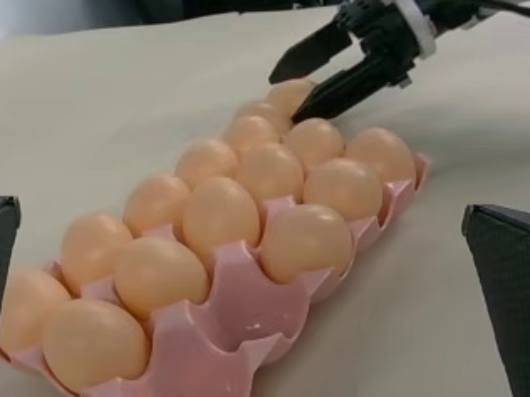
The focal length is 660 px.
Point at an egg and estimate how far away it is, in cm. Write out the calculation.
Pixel: (93, 340)
Opposite edges: (43, 354), (141, 329)
Apparent size = sqrt((141 - 43)**2 + (354 - 329)**2) = 101 px
Real size ~ 3.8 cm
Depth = focal length * real size / apparent size = 660 * 3.8 / 101 = 24.8 cm
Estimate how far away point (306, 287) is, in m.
0.273
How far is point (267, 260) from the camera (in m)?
0.282
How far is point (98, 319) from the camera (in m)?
0.251
